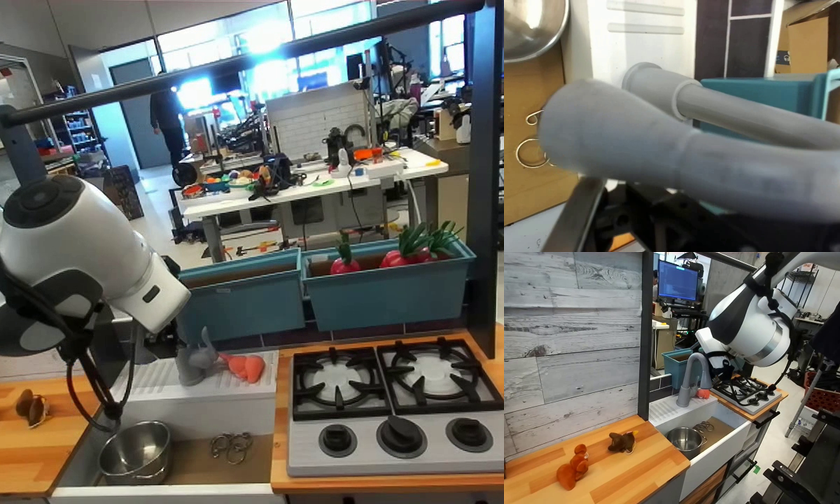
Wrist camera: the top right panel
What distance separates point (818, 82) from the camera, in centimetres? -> 14.8 centimetres.
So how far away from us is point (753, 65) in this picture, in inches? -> 8.9 inches.
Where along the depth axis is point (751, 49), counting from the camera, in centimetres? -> 22.5 centimetres.
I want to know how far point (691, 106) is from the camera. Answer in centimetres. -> 18.1 centimetres.
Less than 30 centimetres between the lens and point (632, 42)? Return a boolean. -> True
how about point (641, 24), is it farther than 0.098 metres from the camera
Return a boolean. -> True
